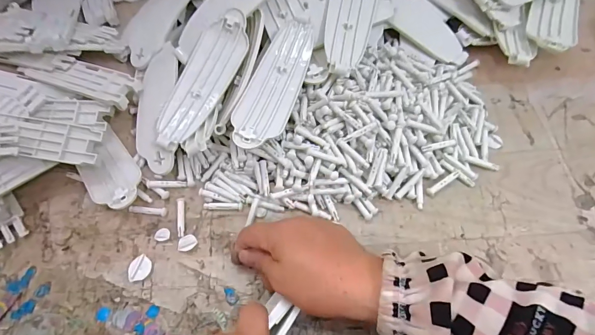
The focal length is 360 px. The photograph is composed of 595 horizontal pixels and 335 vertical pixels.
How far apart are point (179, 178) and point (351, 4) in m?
0.27

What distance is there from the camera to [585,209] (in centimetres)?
34.4

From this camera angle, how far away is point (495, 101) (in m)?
0.41

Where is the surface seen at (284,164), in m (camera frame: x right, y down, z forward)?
(-0.013, -0.003, 0.355)

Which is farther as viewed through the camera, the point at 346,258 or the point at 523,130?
the point at 523,130

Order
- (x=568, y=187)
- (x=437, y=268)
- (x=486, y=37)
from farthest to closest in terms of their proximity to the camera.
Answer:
(x=486, y=37) > (x=568, y=187) > (x=437, y=268)

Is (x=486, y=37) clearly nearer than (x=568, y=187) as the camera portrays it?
No

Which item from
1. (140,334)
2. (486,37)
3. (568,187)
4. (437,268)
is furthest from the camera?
(486,37)

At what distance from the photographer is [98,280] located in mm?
342

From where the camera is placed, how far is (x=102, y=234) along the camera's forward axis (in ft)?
1.20

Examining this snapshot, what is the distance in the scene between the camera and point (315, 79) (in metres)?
0.37

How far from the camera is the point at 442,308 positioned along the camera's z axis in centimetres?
21.3

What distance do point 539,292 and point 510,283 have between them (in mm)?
17

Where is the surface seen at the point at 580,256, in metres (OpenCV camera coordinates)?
(0.255, 0.080, 0.325)

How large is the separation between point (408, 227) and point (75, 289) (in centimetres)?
32.1

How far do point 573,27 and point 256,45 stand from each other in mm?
362

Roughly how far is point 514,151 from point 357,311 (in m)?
0.26

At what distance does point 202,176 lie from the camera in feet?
1.25

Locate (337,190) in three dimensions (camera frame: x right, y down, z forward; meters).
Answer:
(0.039, 0.023, 0.350)

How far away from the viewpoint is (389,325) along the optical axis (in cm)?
23.0

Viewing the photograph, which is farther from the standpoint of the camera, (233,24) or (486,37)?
(486,37)

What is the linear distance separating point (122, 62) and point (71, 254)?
24.9 cm

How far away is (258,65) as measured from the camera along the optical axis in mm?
375
